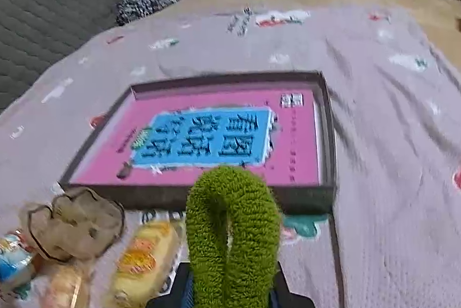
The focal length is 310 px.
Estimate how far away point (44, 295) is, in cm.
21.8
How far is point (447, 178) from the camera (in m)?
0.263
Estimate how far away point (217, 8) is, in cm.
93.6
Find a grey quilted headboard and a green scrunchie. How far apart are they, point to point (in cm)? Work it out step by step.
Grey quilted headboard: at (23, 9), depth: about 67.1 cm
Green scrunchie: at (229, 197), depth: about 10.2 cm
Gap across the image: about 86.4 cm
Depth gap = 67.1 - 10.2 = 56.9 cm
Straight-line distance = sqrt(gap across the image^2 + depth gap^2) = sqrt(86.4^2 + 56.9^2) = 103.5 cm
